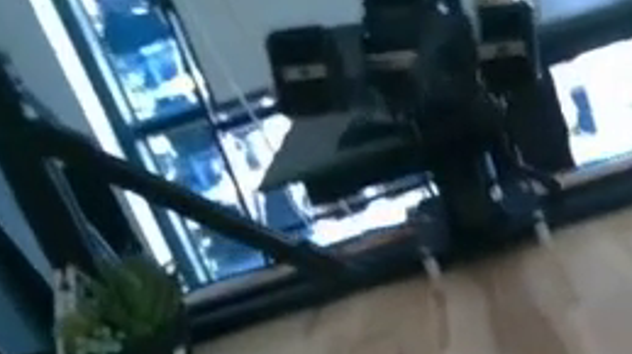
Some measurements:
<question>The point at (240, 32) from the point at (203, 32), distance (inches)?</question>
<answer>A string stretched from the point at (240, 32) to the point at (203, 32) would measure 6.0 inches.</answer>
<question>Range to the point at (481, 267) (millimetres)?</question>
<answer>The point at (481, 267) appears at a camera distance of 700 millimetres.</answer>
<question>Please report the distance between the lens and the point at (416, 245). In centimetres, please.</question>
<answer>From the lens, the point at (416, 245) is about 75.8 centimetres away.</answer>
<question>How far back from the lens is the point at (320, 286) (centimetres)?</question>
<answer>In camera coordinates, the point at (320, 286) has a depth of 77.4 centimetres.</answer>
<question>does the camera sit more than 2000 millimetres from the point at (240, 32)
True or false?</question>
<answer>True</answer>
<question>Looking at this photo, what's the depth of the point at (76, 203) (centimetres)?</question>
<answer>In this image, the depth of the point at (76, 203) is roughly 78.4 centimetres.</answer>
